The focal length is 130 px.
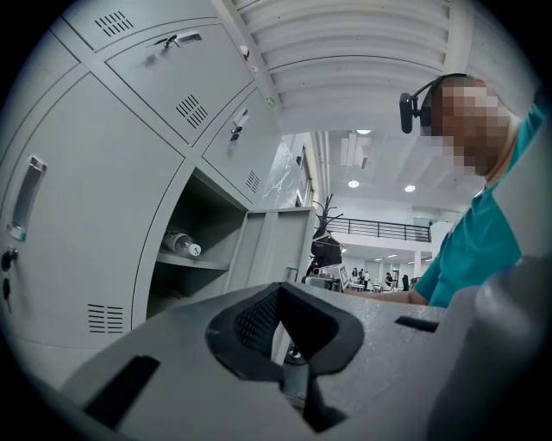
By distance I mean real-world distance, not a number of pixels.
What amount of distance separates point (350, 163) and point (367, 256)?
14.085 ft

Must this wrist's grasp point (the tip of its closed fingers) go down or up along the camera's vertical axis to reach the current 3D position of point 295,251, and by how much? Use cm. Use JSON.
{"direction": "down", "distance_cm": 2.9}

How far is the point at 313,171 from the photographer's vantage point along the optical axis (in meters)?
4.893

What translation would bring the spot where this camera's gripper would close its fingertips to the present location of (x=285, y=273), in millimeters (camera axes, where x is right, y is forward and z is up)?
(13, 200, -82)

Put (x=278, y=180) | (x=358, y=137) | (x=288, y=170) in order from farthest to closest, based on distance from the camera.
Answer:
1. (x=358, y=137)
2. (x=288, y=170)
3. (x=278, y=180)

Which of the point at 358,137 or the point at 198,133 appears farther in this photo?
the point at 358,137

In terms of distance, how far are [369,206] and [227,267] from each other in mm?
6432

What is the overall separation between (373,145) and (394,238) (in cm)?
382.4

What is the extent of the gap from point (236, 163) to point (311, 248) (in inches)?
41.62

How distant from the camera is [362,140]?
11.185 ft

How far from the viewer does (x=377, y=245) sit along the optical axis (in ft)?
15.069

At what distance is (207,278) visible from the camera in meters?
0.462

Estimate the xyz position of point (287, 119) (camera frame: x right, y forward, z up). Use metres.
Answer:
(0.118, 1.275, 1.149)

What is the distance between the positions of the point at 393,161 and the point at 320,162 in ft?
8.879

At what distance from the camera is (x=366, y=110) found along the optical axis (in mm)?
914

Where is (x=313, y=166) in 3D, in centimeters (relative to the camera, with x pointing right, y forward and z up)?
(137.4, 465.3, 200.4)

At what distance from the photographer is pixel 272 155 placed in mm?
576

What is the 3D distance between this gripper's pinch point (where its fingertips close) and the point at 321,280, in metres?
0.215

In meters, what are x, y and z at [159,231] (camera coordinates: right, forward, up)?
(-0.222, 0.198, -0.023)

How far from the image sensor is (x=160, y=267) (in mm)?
462

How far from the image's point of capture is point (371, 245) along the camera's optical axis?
472.1 cm

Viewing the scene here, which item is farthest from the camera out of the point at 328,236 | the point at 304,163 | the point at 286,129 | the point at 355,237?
the point at 355,237

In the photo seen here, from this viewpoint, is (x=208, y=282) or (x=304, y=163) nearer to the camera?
(x=208, y=282)

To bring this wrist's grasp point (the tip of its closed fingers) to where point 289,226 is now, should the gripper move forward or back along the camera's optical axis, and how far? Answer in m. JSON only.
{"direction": "forward", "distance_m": 0.244}

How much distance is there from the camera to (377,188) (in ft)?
15.534

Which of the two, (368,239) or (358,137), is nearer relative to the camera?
(358,137)

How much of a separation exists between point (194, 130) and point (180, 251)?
0.303m
